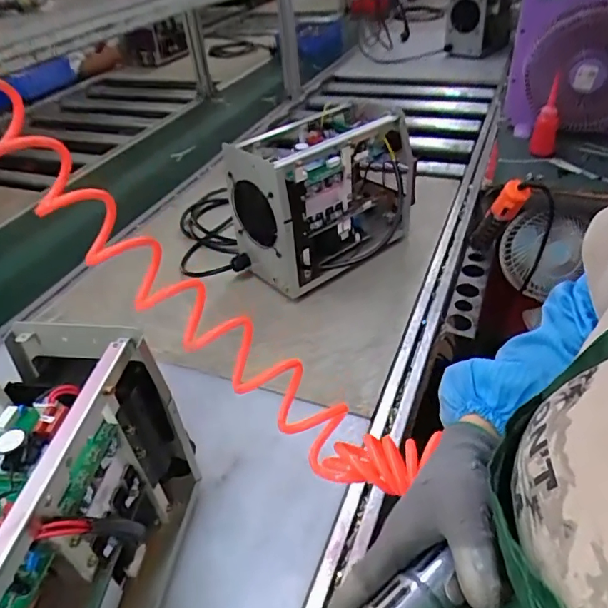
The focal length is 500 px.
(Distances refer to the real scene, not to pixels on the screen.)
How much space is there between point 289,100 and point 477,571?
4.768ft

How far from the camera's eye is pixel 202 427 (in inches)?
25.68

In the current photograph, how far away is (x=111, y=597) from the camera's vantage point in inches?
17.20

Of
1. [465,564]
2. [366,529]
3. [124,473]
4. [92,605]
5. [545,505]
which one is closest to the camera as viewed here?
[545,505]

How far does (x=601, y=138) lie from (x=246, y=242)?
812 mm

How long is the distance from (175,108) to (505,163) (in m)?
1.10

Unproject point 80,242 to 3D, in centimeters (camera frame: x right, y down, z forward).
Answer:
(-49.1, -13.4, 108.9)

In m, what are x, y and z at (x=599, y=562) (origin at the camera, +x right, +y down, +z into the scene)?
(0.124, 0.109, 0.208)

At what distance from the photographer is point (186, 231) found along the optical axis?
101.5 cm

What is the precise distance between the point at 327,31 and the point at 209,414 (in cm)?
178.2

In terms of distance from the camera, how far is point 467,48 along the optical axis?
1659 mm

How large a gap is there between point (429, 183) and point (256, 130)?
62.0 cm

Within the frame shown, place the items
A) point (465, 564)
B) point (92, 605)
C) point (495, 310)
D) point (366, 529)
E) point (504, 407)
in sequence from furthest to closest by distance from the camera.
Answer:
point (495, 310), point (366, 529), point (92, 605), point (504, 407), point (465, 564)

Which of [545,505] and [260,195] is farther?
[260,195]

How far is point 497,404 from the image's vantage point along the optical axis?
1.195ft

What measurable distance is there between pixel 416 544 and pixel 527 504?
0.295ft

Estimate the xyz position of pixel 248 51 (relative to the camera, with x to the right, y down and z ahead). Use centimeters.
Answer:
(-20.1, -91.7, 180.4)

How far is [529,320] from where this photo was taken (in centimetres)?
125.5

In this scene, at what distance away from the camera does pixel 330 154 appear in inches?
29.09

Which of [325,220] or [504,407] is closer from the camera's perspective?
[504,407]

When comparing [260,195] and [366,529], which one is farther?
[260,195]

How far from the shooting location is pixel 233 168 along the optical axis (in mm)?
737

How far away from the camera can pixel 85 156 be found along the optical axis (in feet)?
4.57
